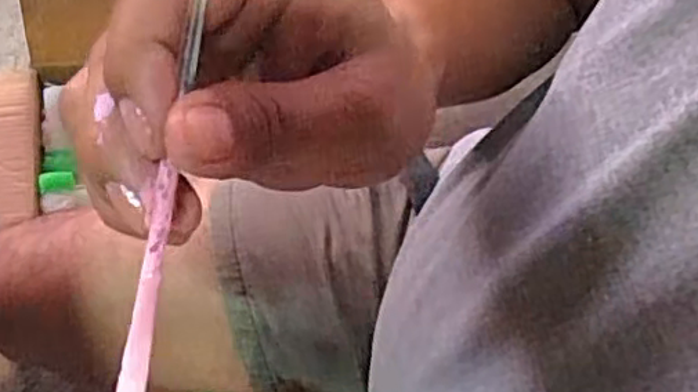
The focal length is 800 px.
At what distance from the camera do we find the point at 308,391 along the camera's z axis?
56.1 centimetres

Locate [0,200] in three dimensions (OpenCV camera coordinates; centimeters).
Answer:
(-37.6, 0.8, 82.1)

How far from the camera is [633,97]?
280 mm

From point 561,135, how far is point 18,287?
39.9 cm

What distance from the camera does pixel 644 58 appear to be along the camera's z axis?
0.906 feet

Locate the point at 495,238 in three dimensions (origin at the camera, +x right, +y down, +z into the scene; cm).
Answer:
(5.5, 1.5, 34.4)

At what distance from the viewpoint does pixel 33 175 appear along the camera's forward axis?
0.85 metres

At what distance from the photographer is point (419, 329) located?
1.277 feet

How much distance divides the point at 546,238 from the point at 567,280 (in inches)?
0.62

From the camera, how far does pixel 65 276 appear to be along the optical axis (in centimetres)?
55.7

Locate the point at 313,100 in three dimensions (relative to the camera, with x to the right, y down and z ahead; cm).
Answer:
(-1.0, -2.6, 21.9)

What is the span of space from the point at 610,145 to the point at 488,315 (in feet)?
0.29

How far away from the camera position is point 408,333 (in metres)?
0.40

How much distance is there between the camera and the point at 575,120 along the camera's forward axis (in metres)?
0.30

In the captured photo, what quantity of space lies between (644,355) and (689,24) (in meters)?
0.10

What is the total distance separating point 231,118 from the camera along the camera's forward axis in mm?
202
